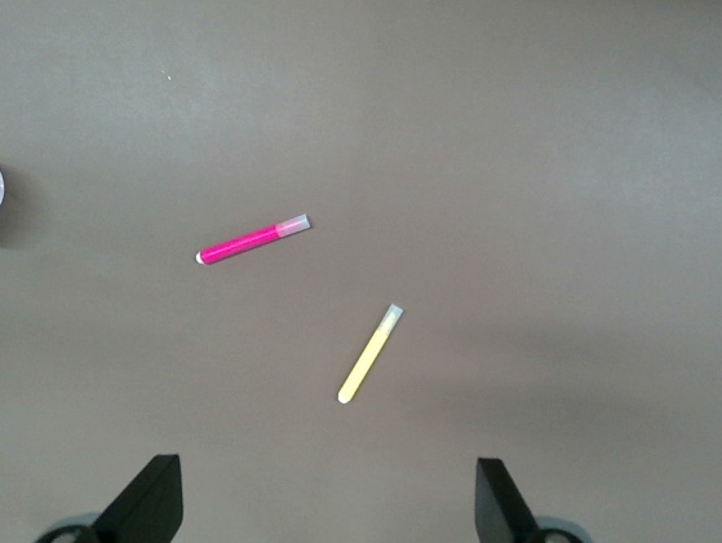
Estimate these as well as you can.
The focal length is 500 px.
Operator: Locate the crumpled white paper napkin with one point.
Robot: can't see any crumpled white paper napkin
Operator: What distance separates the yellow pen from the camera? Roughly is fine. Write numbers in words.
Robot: five hundred eighty-two millimetres
